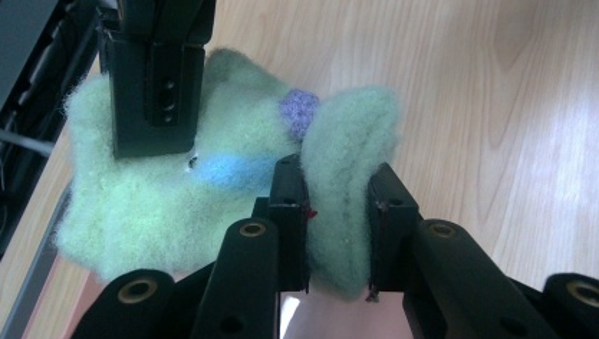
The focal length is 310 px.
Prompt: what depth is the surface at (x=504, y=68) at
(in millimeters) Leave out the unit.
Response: 215

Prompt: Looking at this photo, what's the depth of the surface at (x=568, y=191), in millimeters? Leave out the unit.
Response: 181

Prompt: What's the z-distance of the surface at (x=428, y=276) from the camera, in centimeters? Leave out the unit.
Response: 6.4

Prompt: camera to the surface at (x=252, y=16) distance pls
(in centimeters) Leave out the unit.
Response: 32.8

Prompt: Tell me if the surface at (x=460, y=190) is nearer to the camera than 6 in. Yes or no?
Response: no

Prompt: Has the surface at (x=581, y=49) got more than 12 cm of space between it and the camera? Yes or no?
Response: yes

